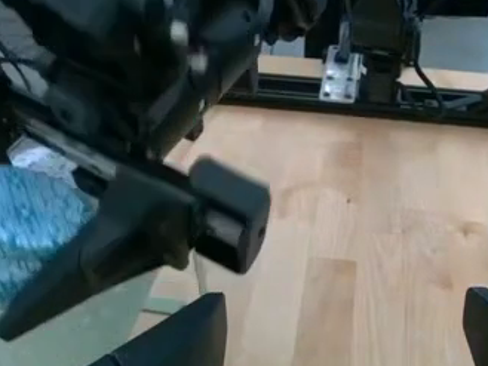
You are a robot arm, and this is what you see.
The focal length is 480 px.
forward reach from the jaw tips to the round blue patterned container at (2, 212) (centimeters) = 6.9
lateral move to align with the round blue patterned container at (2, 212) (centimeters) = 11.9 to the left
